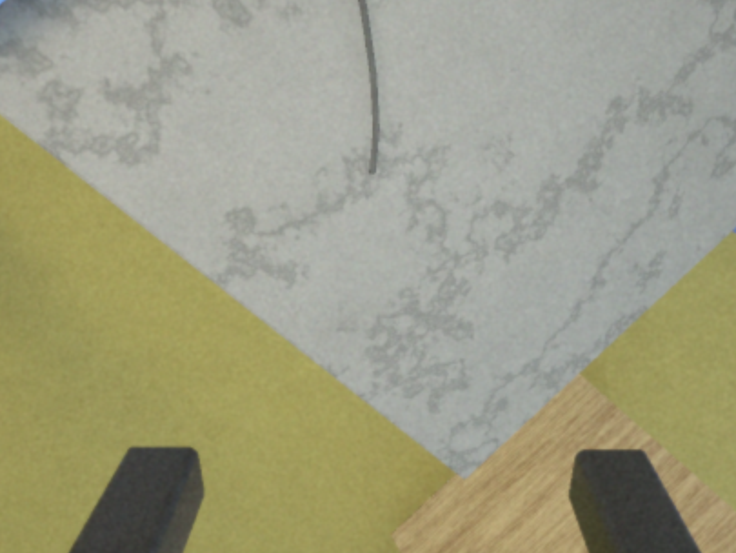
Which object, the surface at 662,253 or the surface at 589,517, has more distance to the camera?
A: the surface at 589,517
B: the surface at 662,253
B

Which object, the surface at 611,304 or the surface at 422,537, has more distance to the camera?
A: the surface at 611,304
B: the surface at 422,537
B

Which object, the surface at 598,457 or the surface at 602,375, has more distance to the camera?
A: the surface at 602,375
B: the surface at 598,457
A

